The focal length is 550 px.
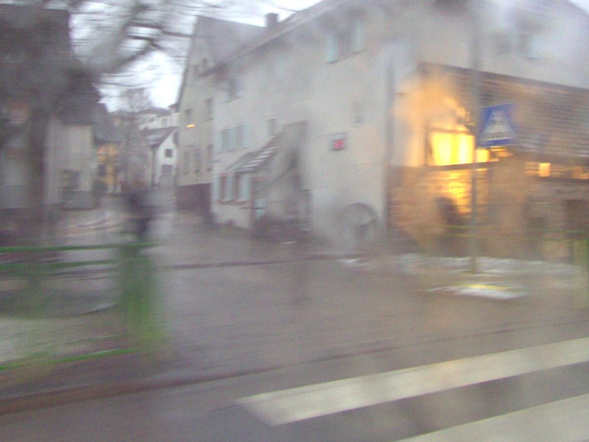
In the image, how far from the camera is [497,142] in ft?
34.9

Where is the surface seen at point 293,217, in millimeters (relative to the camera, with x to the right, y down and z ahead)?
(-76, -120, 18442)

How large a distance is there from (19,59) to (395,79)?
39.7ft

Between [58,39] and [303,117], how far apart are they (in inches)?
575

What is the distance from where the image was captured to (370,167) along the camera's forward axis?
17070 mm

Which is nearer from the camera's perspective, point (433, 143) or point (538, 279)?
point (538, 279)

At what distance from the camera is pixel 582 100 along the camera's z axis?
19.9 metres

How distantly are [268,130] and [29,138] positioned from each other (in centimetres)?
1790

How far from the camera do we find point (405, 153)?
660 inches

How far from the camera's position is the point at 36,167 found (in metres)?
6.34

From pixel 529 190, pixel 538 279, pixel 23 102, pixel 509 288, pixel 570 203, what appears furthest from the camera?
pixel 570 203

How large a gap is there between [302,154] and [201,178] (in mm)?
14259

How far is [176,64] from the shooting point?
9552 mm

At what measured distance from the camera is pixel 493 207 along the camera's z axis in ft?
49.0

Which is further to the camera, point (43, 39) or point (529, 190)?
point (529, 190)

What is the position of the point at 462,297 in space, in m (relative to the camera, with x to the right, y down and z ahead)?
(2.25, 0.99, 8.05)

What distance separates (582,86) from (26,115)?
20.1 m

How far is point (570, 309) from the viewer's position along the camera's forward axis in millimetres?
7702

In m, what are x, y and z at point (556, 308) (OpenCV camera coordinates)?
(3.31, 1.06, 7.75)

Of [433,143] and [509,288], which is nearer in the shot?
[509,288]

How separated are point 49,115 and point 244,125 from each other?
17748 mm

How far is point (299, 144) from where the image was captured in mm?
20365

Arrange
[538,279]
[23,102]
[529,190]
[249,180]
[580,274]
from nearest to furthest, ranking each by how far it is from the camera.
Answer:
[23,102]
[580,274]
[538,279]
[529,190]
[249,180]
